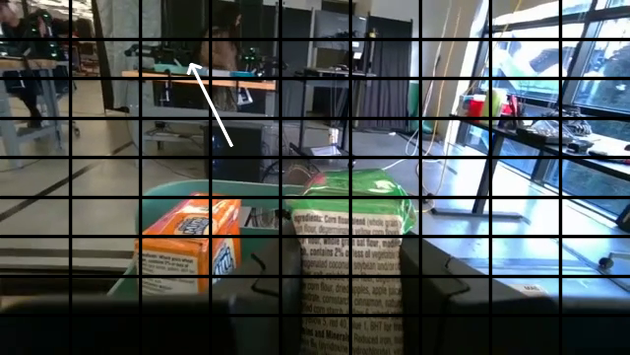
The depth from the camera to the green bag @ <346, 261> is 0.08 meters.
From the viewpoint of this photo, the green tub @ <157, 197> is 0.25 meters away.
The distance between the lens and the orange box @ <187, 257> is 0.18 meters.
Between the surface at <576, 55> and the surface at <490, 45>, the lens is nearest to the surface at <576, 55>.
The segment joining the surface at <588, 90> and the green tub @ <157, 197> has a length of 4.01 meters.
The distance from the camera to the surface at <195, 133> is 3.07 meters.
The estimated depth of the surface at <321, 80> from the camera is 3.05 meters.
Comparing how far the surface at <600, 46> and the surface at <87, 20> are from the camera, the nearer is the surface at <600, 46>.
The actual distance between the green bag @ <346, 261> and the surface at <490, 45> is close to 5.15 meters.
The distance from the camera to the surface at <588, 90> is 3.04 meters.
